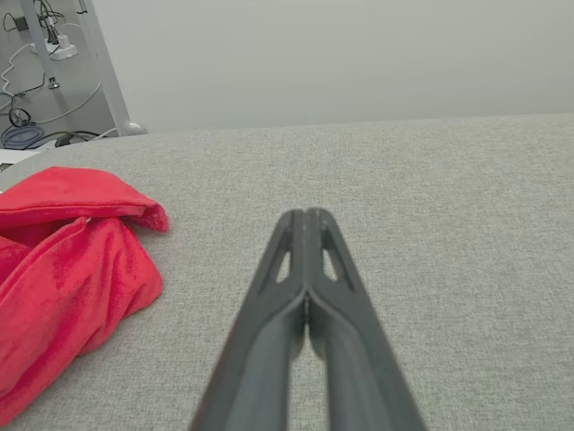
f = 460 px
Prompt: distance between the spot at (408, 200) and the garment seen at (1, 293)? [cm] Tell me briefly.
Response: approx 26.1 cm

Prompt: distance between the spot at (520, 355) and the spot at (141, 144)? [cm] Tell me briefly.
Response: approx 38.5 cm

Prompt: distance between the spot at (52, 408) and the spot at (190, 374)? [cm] Tell me briefly.
Response: approx 7.5 cm

Prompt: distance between the spot at (498, 272) and the spot at (67, 45)? [cm] Tell me briefly.
Response: approx 195.1 cm

Prompt: Say the depth of the spot at (52, 408). [cm] Tell me briefly.
Response: About 24.1 cm.

